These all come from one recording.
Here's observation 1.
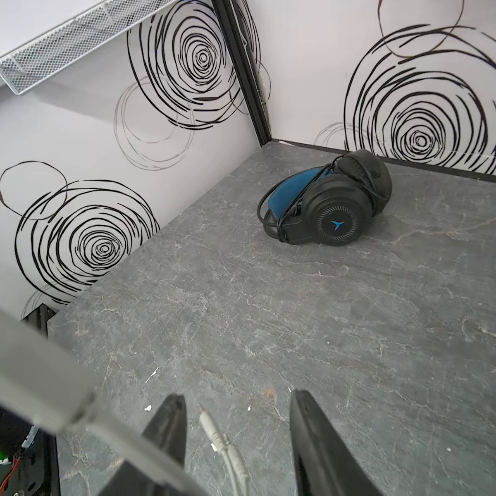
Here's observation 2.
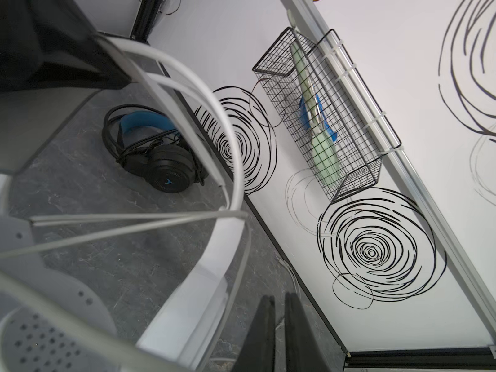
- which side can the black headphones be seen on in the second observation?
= left
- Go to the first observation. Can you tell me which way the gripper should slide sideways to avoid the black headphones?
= left
